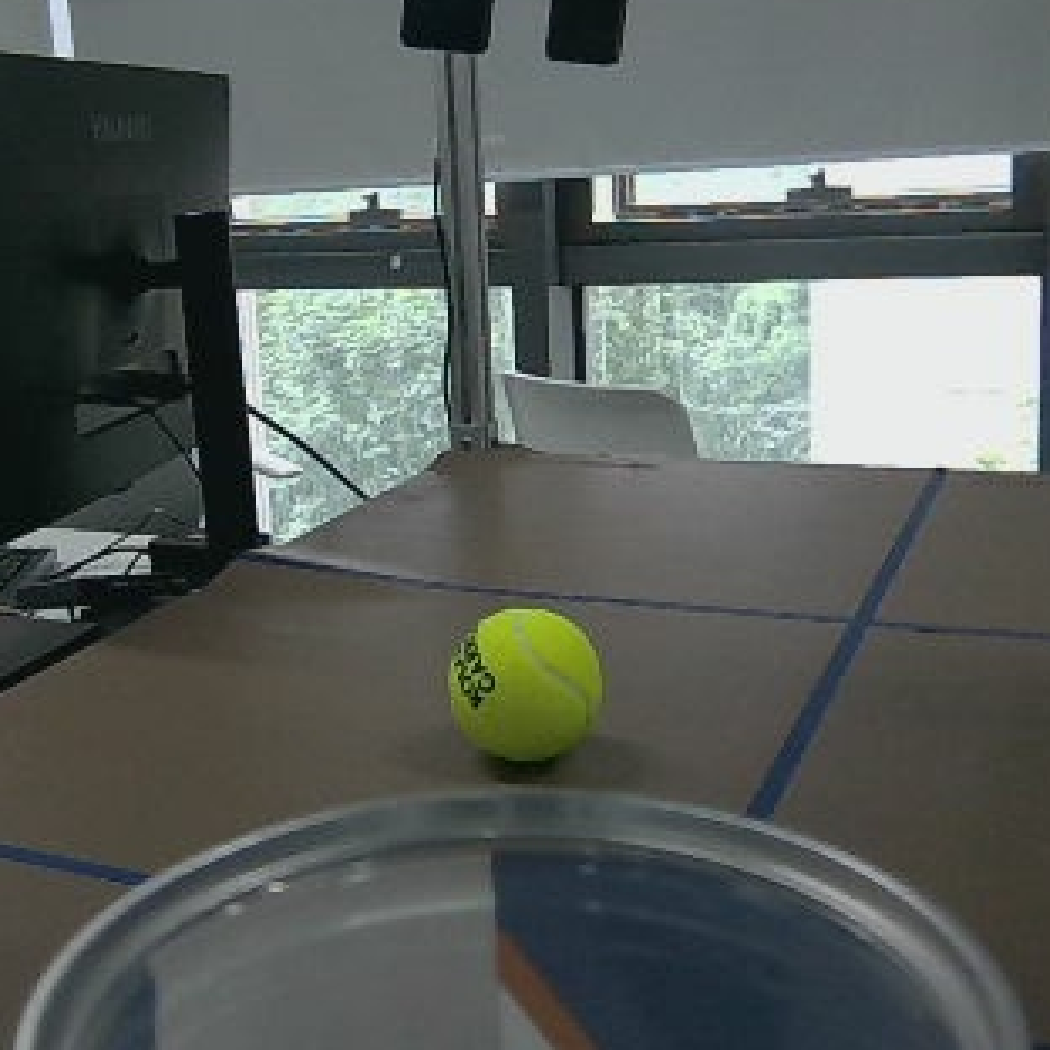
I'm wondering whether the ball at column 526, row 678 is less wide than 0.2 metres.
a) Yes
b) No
a
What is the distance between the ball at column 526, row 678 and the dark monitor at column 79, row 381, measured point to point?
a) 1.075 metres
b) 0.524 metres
b
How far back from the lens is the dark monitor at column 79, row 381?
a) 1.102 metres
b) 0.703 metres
a
